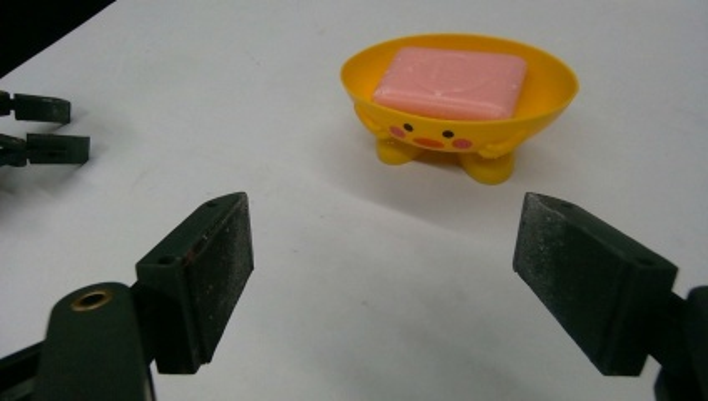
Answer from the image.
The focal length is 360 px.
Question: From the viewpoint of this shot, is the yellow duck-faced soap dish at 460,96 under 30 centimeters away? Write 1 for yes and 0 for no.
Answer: 1

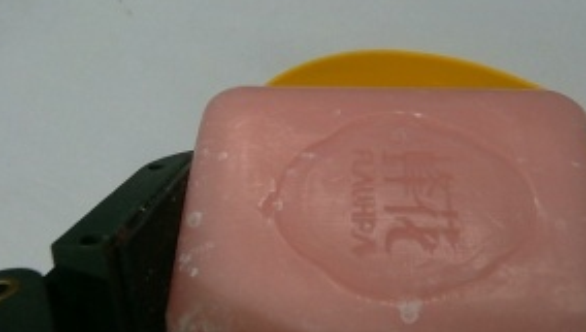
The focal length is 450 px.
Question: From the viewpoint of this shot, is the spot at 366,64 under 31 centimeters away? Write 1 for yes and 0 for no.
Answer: 1

